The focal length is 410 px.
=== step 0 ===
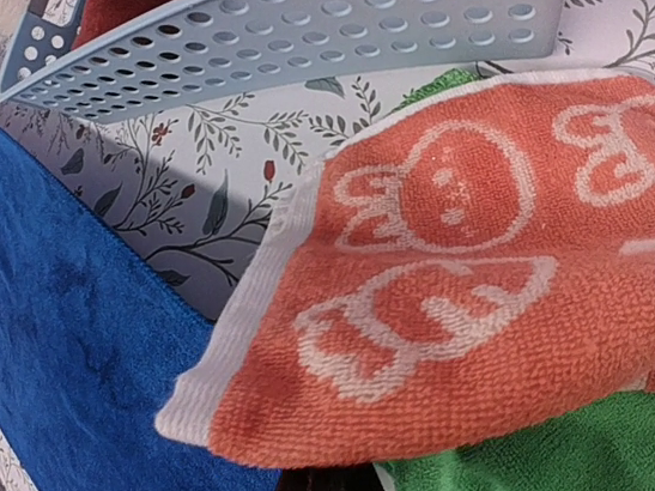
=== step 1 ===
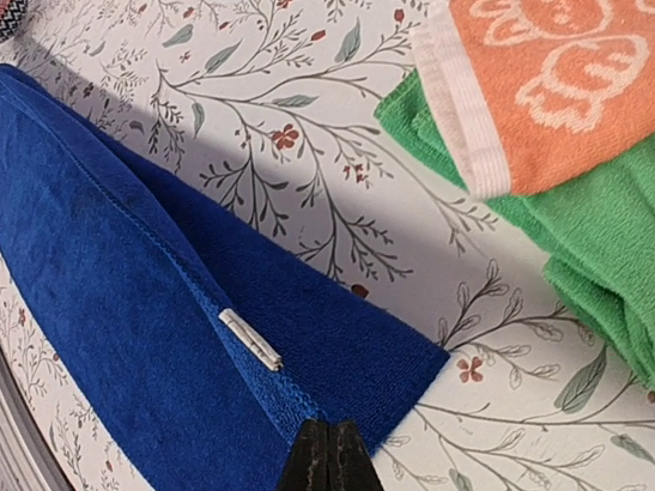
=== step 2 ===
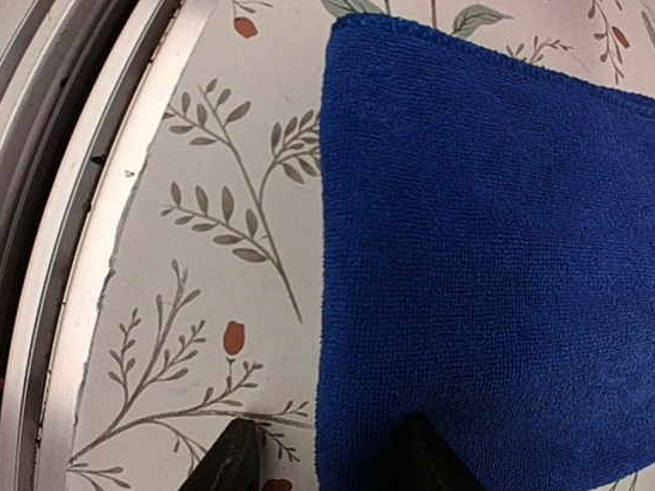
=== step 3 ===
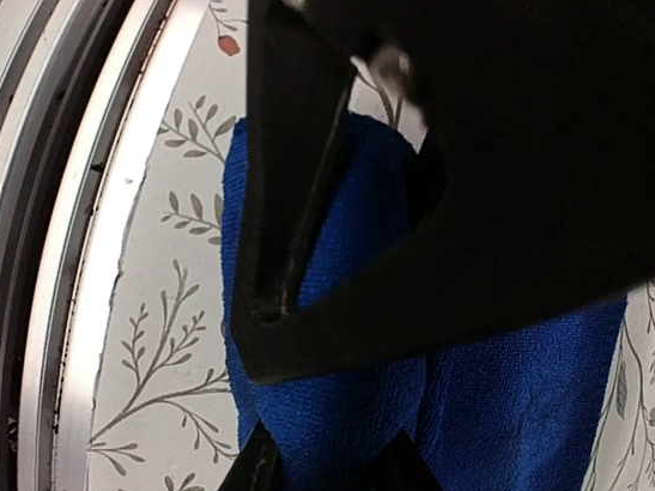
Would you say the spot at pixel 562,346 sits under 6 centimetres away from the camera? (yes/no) no
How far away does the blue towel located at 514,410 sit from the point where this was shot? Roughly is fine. 12 centimetres
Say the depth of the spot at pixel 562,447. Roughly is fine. 13 centimetres
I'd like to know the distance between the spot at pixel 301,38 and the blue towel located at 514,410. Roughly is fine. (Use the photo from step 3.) 13 centimetres
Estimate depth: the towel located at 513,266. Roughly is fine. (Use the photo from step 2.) 10 centimetres
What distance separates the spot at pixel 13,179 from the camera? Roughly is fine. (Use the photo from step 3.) 11 centimetres
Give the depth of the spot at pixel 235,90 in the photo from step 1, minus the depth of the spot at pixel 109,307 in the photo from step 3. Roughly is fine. 13 centimetres
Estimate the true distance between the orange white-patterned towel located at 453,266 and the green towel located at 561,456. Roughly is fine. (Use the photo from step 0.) 7 centimetres
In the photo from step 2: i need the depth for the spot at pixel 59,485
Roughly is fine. 9 centimetres
